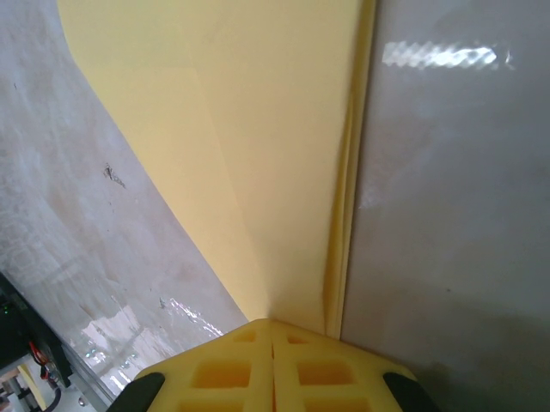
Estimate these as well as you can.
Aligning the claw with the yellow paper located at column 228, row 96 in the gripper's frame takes 1cm to the left and 6cm up.
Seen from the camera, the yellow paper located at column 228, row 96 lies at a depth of 7cm.
